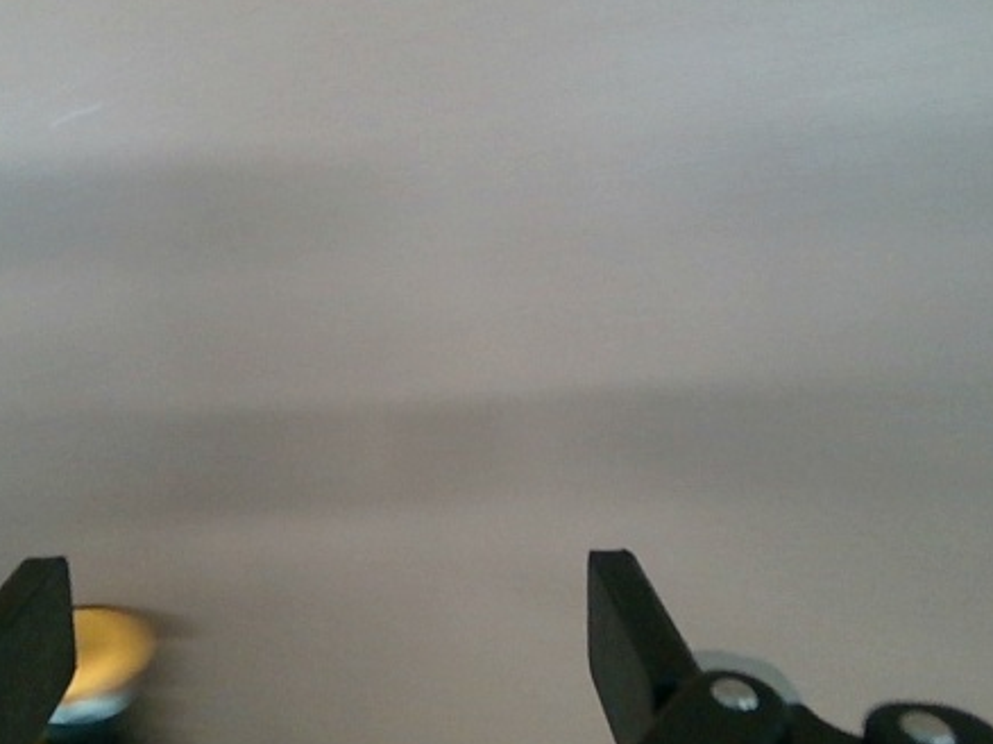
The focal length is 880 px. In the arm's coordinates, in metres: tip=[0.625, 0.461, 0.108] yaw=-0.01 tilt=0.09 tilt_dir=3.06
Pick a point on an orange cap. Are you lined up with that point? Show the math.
Orange cap: at (103, 652)
Going straight down, the gripper lands at: (379, 405)
Offset right in the picture ≈ -0.085 m
Offset up in the picture ≈ -0.075 m
Picture right, in the arm's axes = (cos(yaw), sin(yaw)) = (cos(-0.01), sin(-0.01)) = (1.000, -0.010)
Picture up, in the arm's axes = (-sin(yaw), cos(yaw)) = (0.010, 1.000)
Move = offset right · picture right + offset up · picture up = -0.085 · (1.000, -0.010) + (-0.075) · (0.010, 1.000) = (-0.086, -0.074) m
New position = tip + move = (0.625, 0.461) + (-0.086, -0.074) = (0.539, 0.387) m
Length of the move = √((-0.086)² + (-0.074)²) = 0.113 m
Lined up (within 0.02 m)? 0.113 ≥ 0.02, so no
